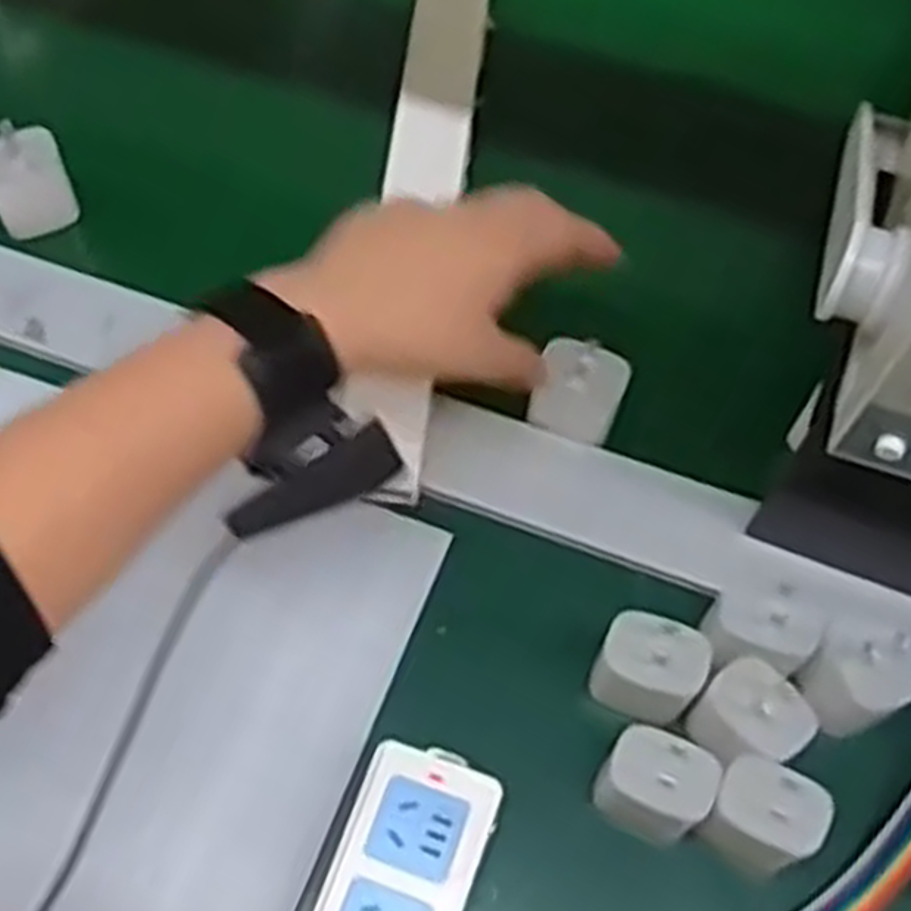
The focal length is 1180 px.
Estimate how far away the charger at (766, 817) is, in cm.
46.0
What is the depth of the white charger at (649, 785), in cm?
47.0
